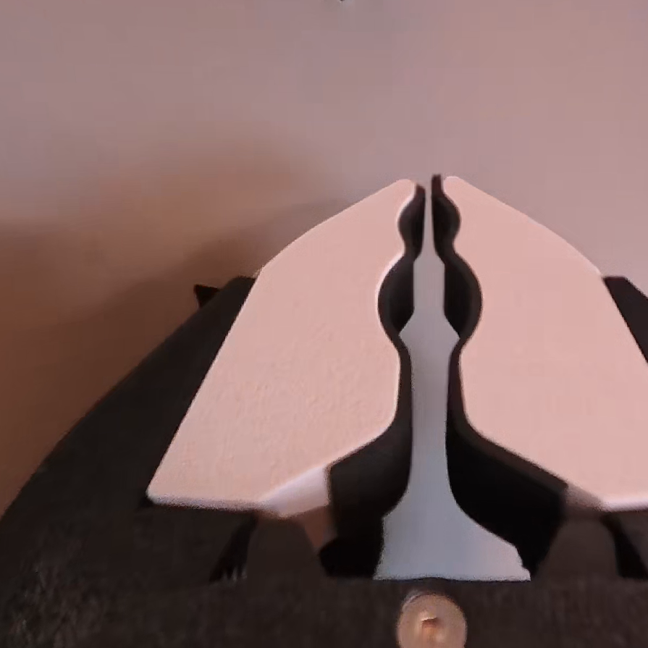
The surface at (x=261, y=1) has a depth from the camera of 18.6 centimetres.
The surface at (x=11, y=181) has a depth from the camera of 18.6 centimetres.
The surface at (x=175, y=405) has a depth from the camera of 8.2 centimetres.
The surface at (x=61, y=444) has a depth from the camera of 8.0 centimetres.
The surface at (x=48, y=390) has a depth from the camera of 17.8 centimetres.
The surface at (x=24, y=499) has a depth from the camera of 7.5 centimetres.
